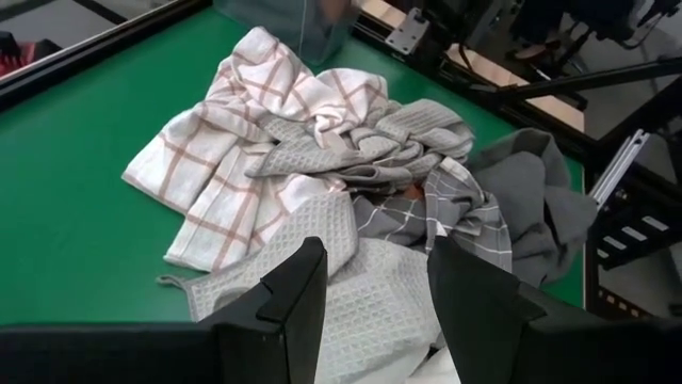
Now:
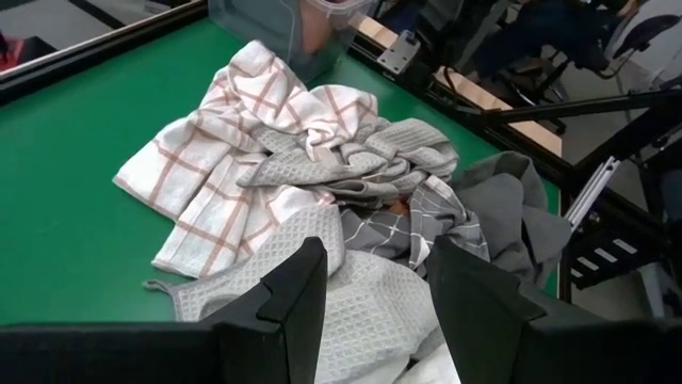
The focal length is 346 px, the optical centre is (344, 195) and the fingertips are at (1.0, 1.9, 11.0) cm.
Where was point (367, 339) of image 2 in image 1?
[384, 330]
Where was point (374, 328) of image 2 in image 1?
[391, 317]
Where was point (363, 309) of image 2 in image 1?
[379, 299]
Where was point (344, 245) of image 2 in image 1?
[357, 233]
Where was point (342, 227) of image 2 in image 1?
[354, 215]
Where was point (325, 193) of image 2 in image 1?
[336, 180]
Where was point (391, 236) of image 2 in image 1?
[406, 222]
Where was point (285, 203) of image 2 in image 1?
[294, 192]
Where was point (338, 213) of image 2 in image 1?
[349, 201]
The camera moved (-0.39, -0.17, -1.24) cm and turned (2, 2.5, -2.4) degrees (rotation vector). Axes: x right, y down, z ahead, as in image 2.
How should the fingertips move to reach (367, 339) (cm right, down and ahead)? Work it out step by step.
Same point in image 1: (384, 330)
Lens distortion: small
With the camera's turn undone = (384, 330) rotated by (-2, -2.5, 2.4) degrees = (363, 345)
Parallax in y = 345 - 339 = 6 px, too small to triangulate
Depth by eye ~ 27.9 cm
Right of the camera = (x - centre x) * depth / focal length = (367 - 344) * 27.9 / 346 = 1.9 cm
Down from the camera = (y - centre y) * depth / focal length = (339 - 195) * 27.9 / 346 = 11.6 cm
Offset = (right, down, depth) - fingertips = (1.9, 11.6, 27.9) - (1.0, 1.9, 11.0) = (0.9, 9.7, 16.9) cm
Between the fingers? no
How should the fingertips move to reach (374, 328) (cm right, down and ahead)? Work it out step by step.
Same point in image 1: (391, 317)
Lens distortion: small
With the camera's turn undone = (391, 317) rotated by (-2, -2.5, 2.4) degrees = (371, 332)
Parallax in y = 332 - 328 = 4 px, too small to triangulate
Depth by eye ~ 28.2 cm
Right of the camera = (x - centre x) * depth / focal length = (374 - 344) * 28.2 / 346 = 2.4 cm
Down from the camera = (y - centre y) * depth / focal length = (328 - 195) * 28.2 / 346 = 10.8 cm
Offset = (right, down, depth) - fingertips = (2.4, 10.8, 28.2) - (1.0, 1.9, 11.0) = (1.4, 8.9, 17.2) cm
Between the fingers? no
